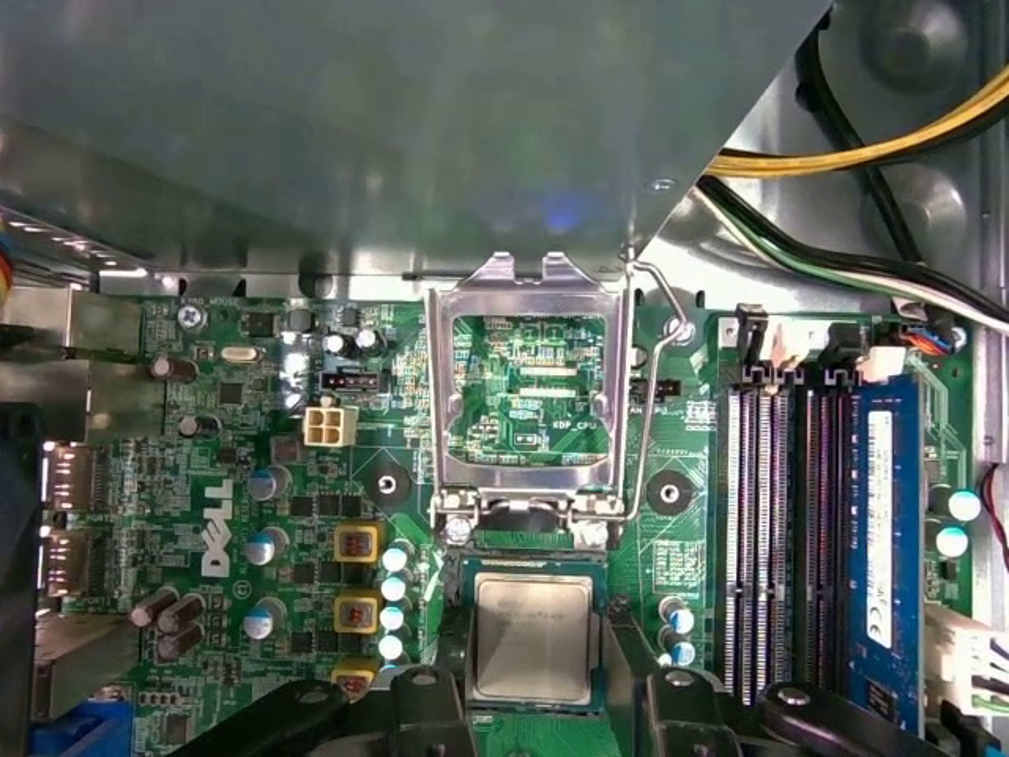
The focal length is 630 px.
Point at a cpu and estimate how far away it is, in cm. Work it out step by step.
Pixel: (535, 636)
Edges: (530, 709), (533, 553)
Span in the image = √((533 − 530)² + (709 − 553)²) = 156 px
Actual span ≈ 4.0 cm
Depth = focal length × actual span / span in the image = 630 × 4.0 / 156 = 16.2 cm
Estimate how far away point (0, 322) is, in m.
0.14
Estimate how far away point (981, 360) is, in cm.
17.0
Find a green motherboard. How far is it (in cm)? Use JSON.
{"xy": [694, 552], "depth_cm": 16.7}
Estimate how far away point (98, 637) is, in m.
0.15
